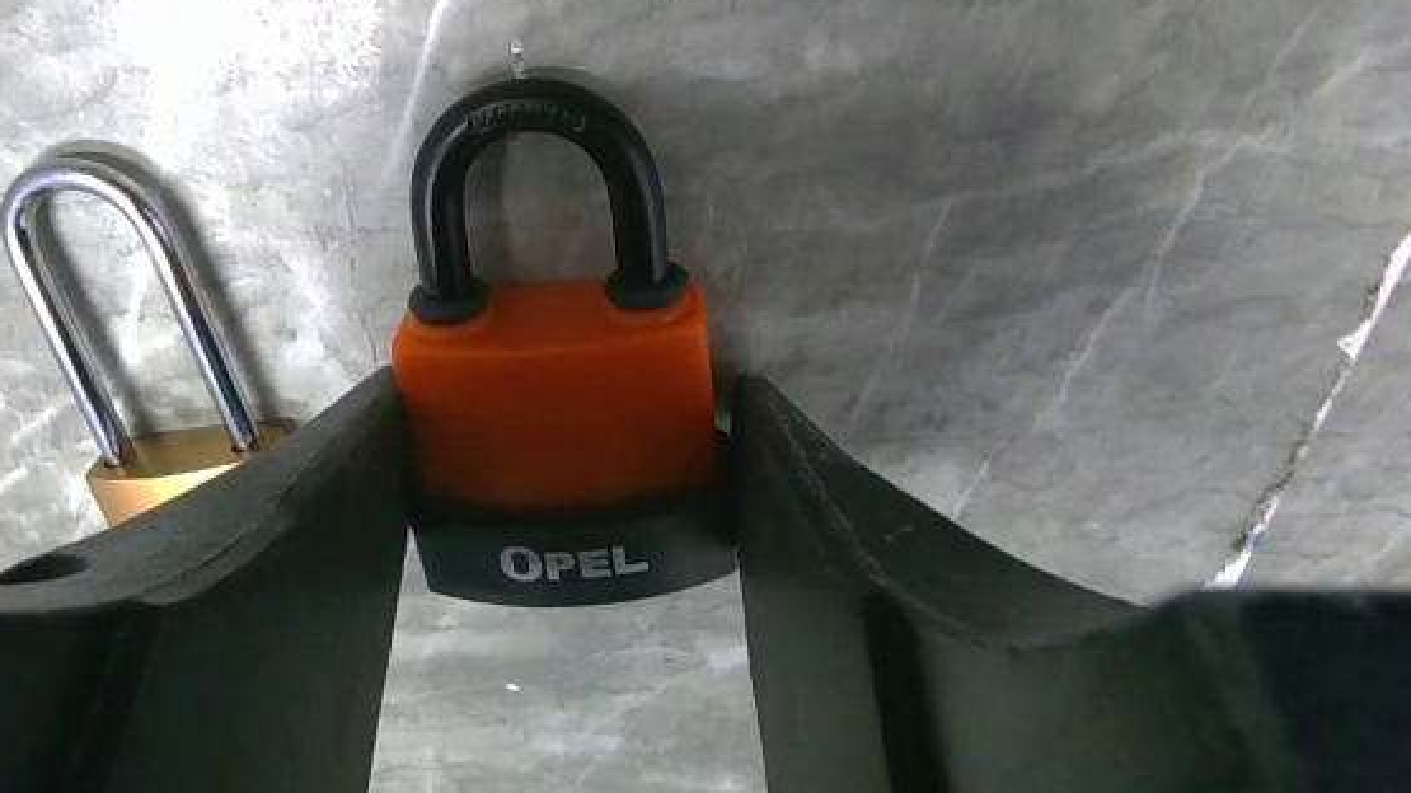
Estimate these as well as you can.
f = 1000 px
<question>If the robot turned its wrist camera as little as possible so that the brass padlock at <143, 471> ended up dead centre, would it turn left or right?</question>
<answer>left</answer>
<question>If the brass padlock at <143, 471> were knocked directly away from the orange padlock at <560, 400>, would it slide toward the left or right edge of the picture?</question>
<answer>left</answer>
